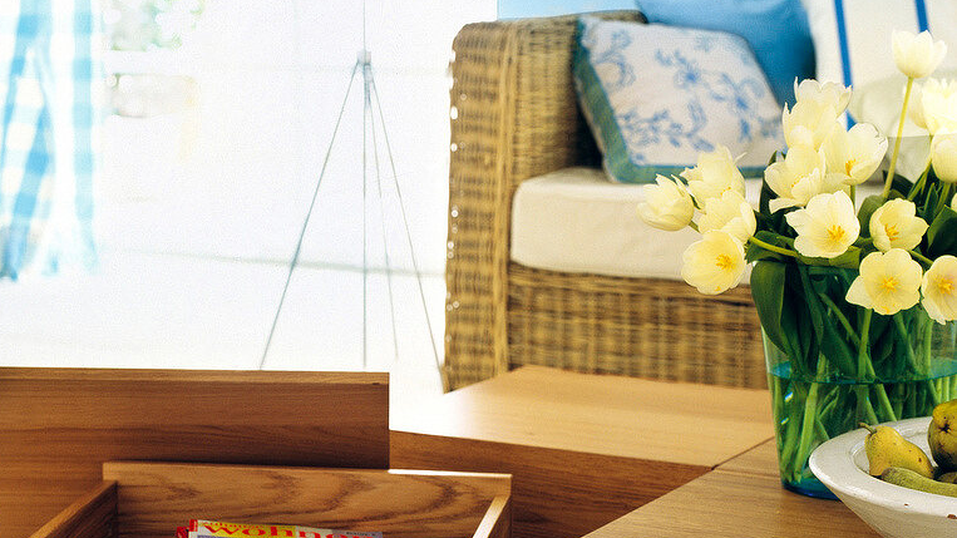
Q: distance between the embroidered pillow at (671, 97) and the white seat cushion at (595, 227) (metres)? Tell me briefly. approx 0.34 metres
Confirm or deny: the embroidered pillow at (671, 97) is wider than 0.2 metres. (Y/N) Y.
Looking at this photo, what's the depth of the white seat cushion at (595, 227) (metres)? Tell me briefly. Around 3.64 metres.
